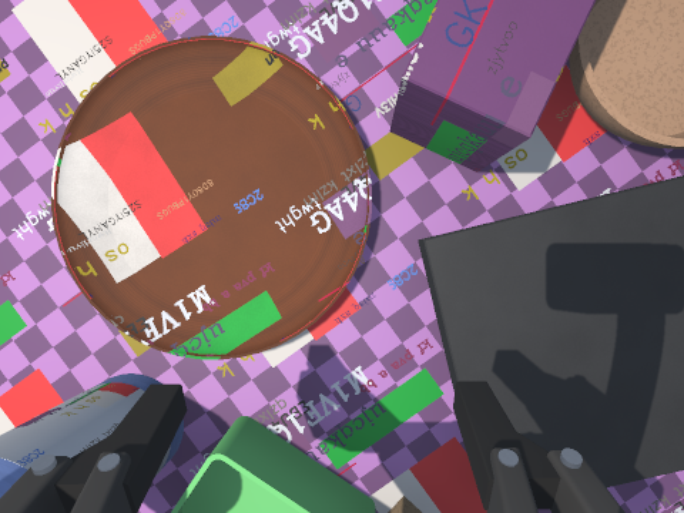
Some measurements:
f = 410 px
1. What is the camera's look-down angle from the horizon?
87°
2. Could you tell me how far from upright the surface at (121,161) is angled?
89°
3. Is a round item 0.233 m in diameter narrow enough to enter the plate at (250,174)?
no
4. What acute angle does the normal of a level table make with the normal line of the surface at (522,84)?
0°
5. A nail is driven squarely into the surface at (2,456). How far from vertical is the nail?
89°
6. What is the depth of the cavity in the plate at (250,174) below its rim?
0.009 m
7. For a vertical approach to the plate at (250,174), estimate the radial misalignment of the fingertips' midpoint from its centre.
0.095 m
